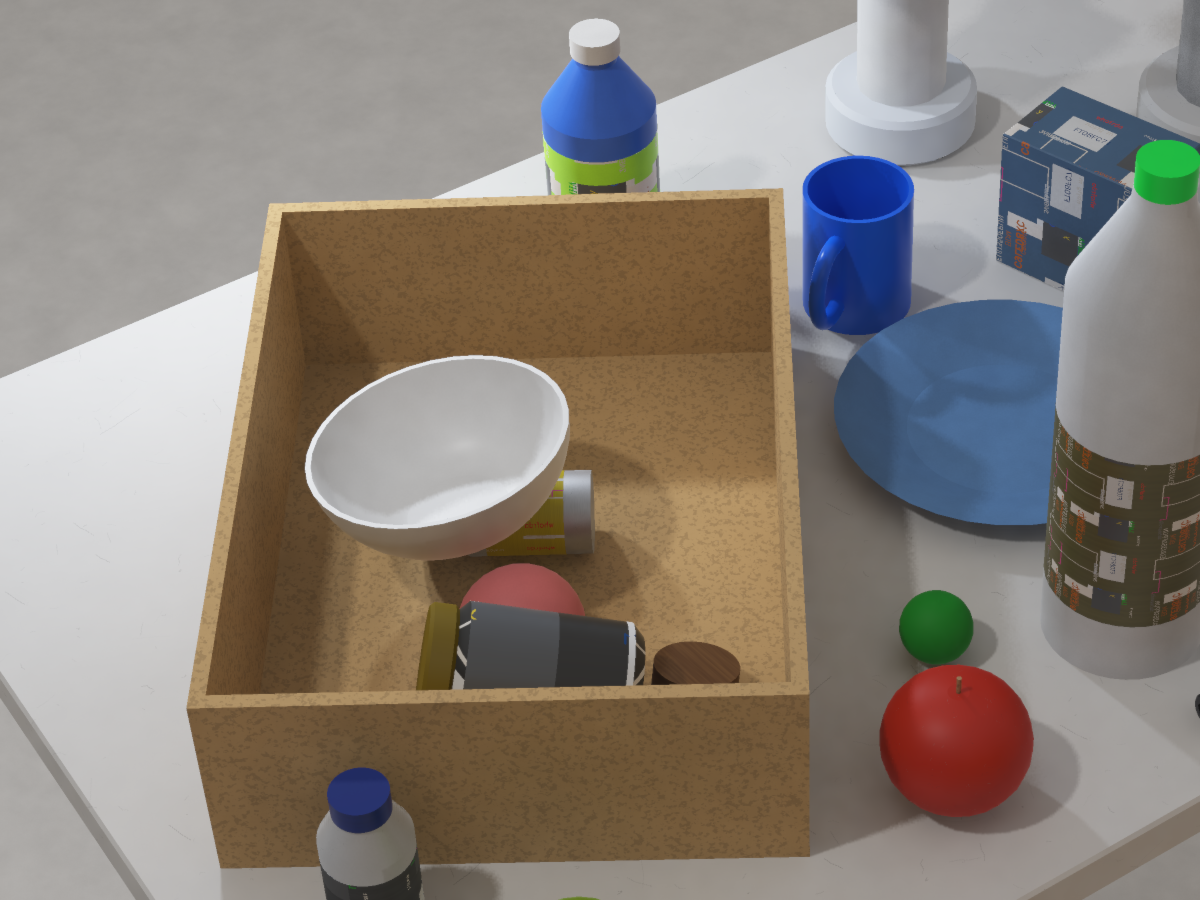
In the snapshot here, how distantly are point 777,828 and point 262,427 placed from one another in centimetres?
37.1

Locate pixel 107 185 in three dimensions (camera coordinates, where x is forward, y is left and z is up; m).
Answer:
(3.146, 0.535, 0.287)

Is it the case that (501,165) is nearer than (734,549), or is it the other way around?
(734,549)

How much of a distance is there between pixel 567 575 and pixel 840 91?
44.7cm

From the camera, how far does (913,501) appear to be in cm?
162.4

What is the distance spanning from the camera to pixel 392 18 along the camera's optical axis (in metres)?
3.360

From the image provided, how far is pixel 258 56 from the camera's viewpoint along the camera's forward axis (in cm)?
331.5

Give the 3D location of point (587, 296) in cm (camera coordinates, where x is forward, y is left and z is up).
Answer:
(172.5, 0.7, 9.1)

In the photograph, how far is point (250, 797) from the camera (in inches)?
56.66

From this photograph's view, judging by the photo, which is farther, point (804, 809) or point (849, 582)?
point (849, 582)

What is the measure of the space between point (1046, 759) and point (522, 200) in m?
0.450

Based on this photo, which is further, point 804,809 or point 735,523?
point 735,523

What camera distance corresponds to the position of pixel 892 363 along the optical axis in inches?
67.81

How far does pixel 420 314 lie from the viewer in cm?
173.6

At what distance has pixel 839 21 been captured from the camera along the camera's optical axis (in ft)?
10.858

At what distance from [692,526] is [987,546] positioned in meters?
0.166

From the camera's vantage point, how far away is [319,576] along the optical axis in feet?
5.337
